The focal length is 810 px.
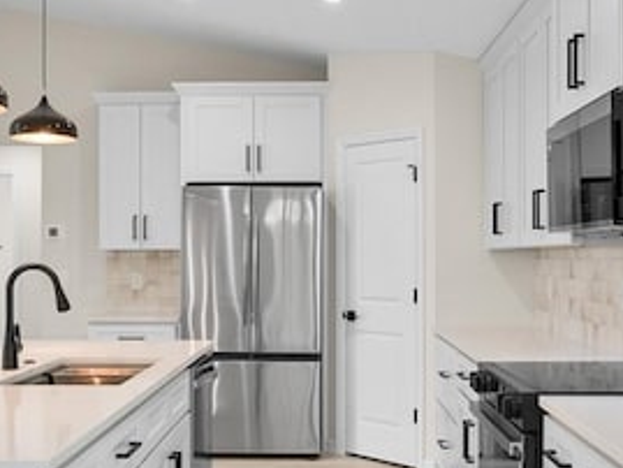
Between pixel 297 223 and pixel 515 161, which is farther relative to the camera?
pixel 297 223

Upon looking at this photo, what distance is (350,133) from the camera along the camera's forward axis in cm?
556

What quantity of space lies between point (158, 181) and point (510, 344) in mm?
3206

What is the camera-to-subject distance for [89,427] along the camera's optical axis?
6.61 ft

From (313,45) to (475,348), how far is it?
108 inches

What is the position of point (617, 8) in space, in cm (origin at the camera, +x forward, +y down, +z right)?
(257, -70, 95)

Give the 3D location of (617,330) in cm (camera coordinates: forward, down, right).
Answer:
(362, 43, 136)

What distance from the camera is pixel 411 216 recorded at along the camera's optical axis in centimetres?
527

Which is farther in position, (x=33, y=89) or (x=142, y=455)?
(x=33, y=89)

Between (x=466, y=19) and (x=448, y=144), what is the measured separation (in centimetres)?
92

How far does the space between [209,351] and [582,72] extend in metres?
2.13

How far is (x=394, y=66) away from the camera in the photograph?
540 centimetres

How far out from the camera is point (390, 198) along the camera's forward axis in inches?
212

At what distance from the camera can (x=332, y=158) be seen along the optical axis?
18.6 ft

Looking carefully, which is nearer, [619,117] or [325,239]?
[619,117]

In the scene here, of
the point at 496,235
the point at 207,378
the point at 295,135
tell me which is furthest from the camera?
the point at 295,135

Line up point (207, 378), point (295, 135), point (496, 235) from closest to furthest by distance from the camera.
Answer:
point (207, 378)
point (496, 235)
point (295, 135)

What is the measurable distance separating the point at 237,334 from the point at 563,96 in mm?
2955

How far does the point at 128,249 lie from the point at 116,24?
1745 mm

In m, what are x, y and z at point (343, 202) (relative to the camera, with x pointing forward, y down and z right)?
(5.61, -0.21, 0.22)

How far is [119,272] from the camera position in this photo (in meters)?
6.42

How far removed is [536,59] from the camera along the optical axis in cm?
388

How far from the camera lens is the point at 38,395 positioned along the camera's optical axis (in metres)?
2.50
